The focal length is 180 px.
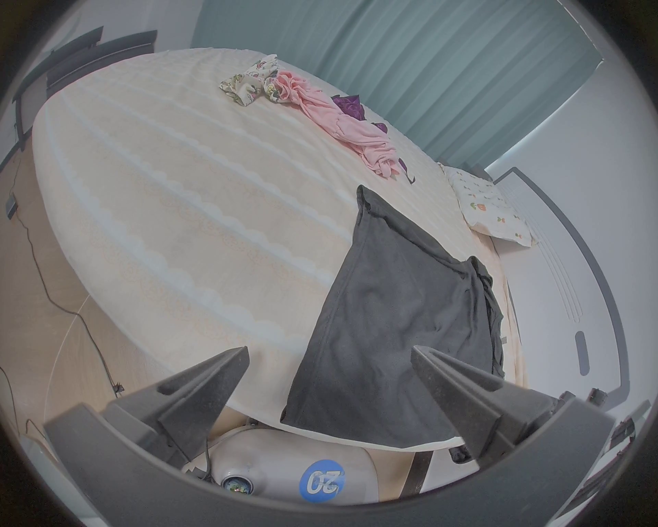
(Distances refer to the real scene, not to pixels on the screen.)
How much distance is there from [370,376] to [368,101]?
68.04 inches

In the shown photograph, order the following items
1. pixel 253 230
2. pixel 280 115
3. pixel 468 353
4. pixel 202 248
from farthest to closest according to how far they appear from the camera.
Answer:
pixel 280 115 → pixel 468 353 → pixel 253 230 → pixel 202 248

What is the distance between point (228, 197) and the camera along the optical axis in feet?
0.584

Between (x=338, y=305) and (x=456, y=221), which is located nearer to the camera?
(x=338, y=305)

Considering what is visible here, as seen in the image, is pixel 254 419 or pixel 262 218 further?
pixel 262 218

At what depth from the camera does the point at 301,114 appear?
370 millimetres

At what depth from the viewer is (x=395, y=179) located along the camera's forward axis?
0.430 m

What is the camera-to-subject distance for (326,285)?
19.0 centimetres

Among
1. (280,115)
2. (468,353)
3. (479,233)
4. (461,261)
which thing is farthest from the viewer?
(479,233)

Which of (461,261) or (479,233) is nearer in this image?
(461,261)

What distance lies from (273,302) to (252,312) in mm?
22

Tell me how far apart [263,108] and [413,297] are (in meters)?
0.486

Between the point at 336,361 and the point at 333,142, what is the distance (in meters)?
0.425

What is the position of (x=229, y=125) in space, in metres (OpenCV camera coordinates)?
(-0.168, -0.237, 0.232)

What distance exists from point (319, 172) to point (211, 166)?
0.164m

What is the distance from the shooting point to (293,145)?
0.279m

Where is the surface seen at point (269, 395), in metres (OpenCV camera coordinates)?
(-0.047, 0.107, 0.120)

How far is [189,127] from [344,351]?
1.250ft

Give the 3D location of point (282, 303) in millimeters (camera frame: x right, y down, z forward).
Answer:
(-42, 37, 158)

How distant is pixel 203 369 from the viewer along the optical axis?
0.201ft

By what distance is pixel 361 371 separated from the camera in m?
0.157

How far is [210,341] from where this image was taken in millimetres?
117

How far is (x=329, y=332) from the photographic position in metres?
0.162
